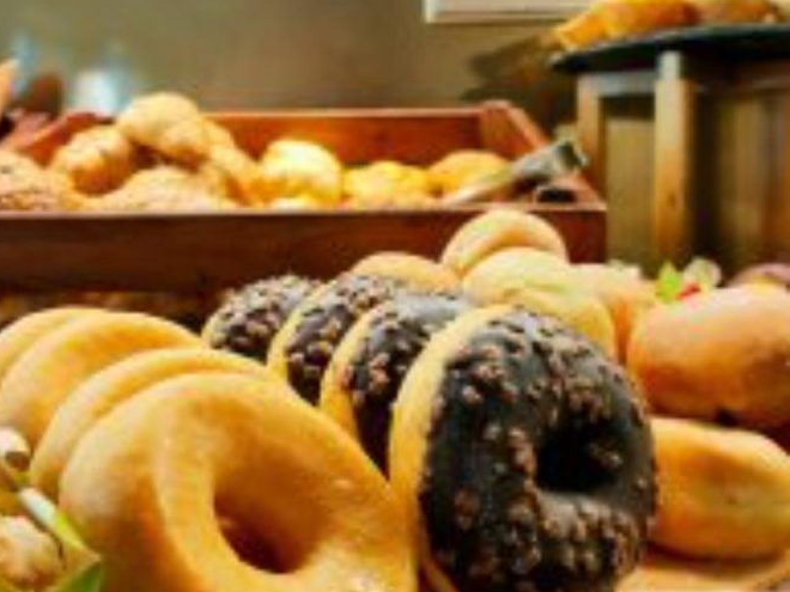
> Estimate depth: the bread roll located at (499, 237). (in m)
0.843m
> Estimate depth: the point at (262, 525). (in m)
0.586m
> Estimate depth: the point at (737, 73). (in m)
0.974m
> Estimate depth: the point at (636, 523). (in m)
0.610m
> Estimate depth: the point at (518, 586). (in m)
0.593m
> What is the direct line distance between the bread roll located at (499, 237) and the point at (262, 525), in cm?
28.9cm
